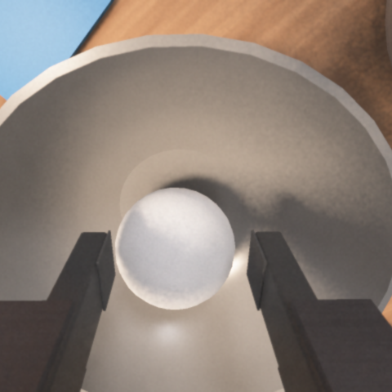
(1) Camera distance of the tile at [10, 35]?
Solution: Approximately 13cm.
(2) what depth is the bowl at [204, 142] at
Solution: Approximately 16cm.
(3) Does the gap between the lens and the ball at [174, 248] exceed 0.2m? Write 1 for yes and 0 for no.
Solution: 0
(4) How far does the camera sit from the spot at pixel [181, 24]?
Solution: Approximately 14cm.
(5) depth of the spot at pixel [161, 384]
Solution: Approximately 16cm.
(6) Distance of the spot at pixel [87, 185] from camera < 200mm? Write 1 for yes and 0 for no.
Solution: 1
